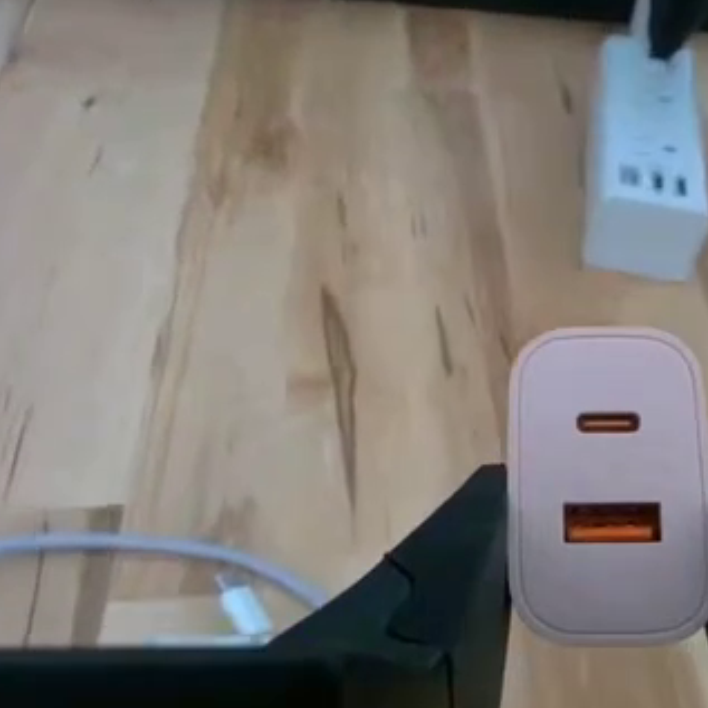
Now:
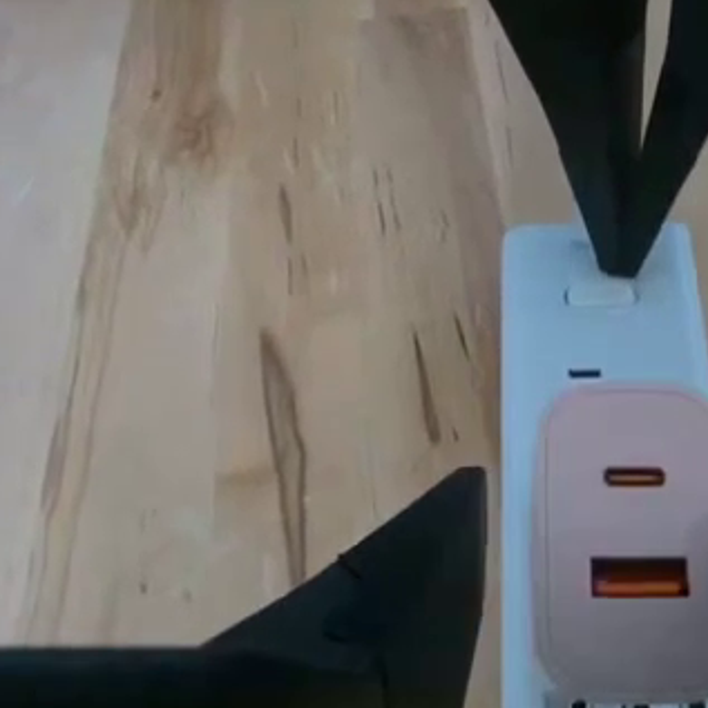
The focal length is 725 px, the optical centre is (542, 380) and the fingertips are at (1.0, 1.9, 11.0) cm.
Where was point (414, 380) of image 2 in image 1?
[435, 334]
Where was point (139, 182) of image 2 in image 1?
[224, 173]
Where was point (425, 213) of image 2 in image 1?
[445, 229]
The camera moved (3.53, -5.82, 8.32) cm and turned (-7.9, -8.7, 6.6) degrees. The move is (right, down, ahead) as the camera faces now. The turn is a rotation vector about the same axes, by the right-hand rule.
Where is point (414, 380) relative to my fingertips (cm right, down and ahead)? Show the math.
In image 1: (435, 334)
Lens distortion: small
Corrected for the turn = (435, 334) rotated by (7.9, 8.7, -6.6) degrees = (535, 240)
Parallax in y = 240 − 380 = -140 px
Pixels from centre = 240 − 380 = -140 px
Depth = (focal length × move down − pixels from centre × move ahead) ÷ parallax = (725 × (-5.82) − (-140) × 8.32) ÷ (-140) = (-4219.5 − (-1164.8)) ÷ (-140) = -3054.7 ÷ (-140) = 21.8 cm
Right of the camera = (x − centre x) × depth ÷ focal length = (414 − 542) × 21.8 ÷ 725 = -3.8 cm
Down from the camera = (y − centre y) × depth ÷ focal length = (380 − 380) × 21.8 ÷ 725 = 0.0 cm
Offset = (right, down, depth) − fingertips = (-3.8, 0.0, 21.8) − (1.0, 1.9, 11.0) = (-4.8, -1.9, 10.8) cm
Between the fingers? no
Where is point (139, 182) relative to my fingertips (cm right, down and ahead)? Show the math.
In image 1: (224, 173)
Lens distortion: small
Corrected for the turn = (224, 173) rotated by (7.9, 8.7, -6.6) degrees = (310, 107)
Parallax in x = 310 − 139 = 171 px
Pixels from centre = 310 − 542 = -232 px
Depth = (focal length × move right − pixels from centre × move ahead) ÷ parallax = (725 × 3.53 − (-232) × 8.32) ÷ 171 = (2559.25 − (-1930.24)) ÷ 171 = 4489.49 ÷ 171 = 26.3 cm
Right of the camera ≈ -14.8 cm
Down from the camera ≈ -7.3 cm
Offset = (right, down, depth) − fingertips = (-14.8, -7.3, 26.3) − (1.0, 1.9, 11.0) = (-15.8, -9.2, 15.3) cm
Between the fingers? no
